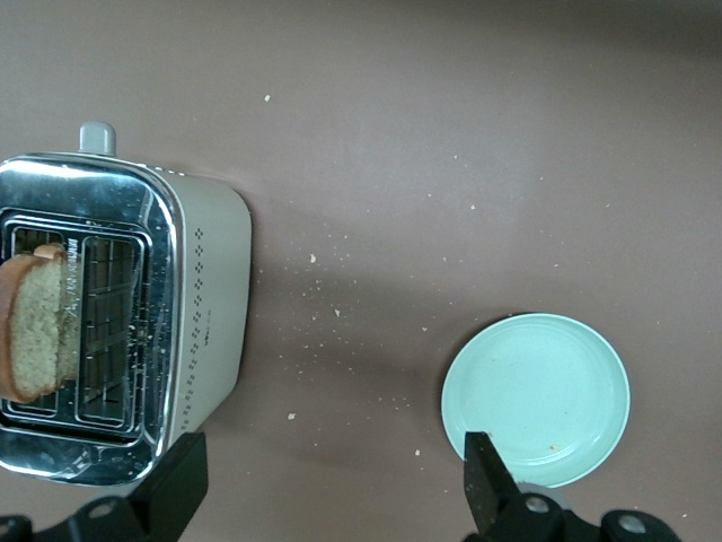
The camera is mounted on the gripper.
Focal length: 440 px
Question: Which way, right or left, should the robot turn its wrist to bring the toaster near column 202, row 294 to the middle of the picture?
Answer: left

Question: If you stood in front of the camera facing into its lens, which hand would be on the side of the pale green plate near column 536, row 395: right or left?
Answer: left

Question: Coming at the toaster near column 202, row 294 from the side nearest the gripper: is that from the left or right in the image?
Answer: right

